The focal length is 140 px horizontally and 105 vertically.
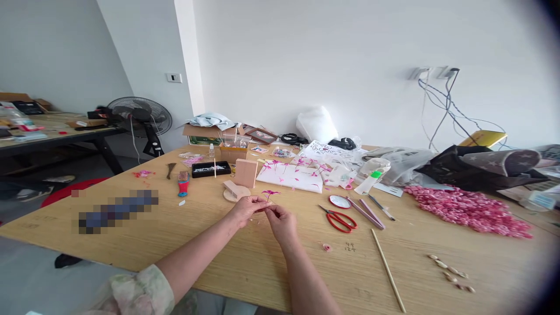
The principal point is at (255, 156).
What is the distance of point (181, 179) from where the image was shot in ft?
1.699

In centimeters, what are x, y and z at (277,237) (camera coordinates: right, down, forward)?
(4.7, 22.7, 28.9)

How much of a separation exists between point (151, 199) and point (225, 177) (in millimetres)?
265

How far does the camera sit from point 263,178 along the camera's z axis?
0.600 meters

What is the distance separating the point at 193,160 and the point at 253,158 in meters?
0.329

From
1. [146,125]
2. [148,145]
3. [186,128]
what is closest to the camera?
[186,128]

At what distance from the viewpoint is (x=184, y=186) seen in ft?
1.684

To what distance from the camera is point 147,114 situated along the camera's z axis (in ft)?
3.359

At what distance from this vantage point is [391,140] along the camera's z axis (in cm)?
103.6

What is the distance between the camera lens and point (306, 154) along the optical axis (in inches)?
33.65

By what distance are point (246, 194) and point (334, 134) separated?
1.030 metres

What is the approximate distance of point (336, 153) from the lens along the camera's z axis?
93.5 cm

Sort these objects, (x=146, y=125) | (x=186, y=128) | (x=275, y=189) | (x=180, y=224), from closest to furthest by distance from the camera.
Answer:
(x=180, y=224)
(x=275, y=189)
(x=186, y=128)
(x=146, y=125)

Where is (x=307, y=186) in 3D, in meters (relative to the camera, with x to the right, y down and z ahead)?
(0.208, 0.154, 0.548)

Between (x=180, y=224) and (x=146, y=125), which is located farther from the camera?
(x=146, y=125)

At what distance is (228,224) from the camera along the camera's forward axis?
0.950 feet

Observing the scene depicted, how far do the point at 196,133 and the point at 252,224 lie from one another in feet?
2.256

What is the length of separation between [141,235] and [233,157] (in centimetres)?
46.3

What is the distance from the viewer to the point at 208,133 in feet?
2.570

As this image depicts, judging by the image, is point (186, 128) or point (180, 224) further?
point (186, 128)

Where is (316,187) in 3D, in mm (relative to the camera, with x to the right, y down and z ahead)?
(240, 158, 542)

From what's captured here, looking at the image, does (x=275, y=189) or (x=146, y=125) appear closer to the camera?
(x=275, y=189)

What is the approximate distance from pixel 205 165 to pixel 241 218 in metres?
0.438
